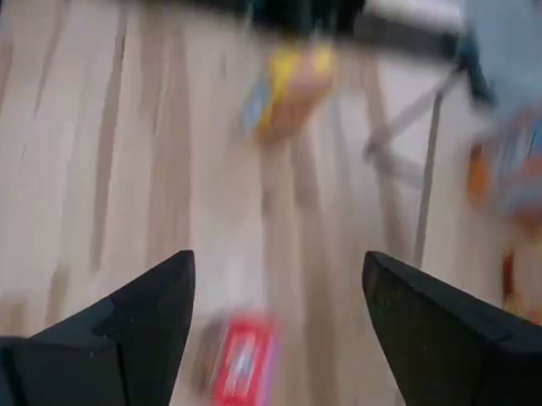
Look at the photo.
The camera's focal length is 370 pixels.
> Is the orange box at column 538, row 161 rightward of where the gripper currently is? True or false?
True
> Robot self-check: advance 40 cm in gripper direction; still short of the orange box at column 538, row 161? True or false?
False
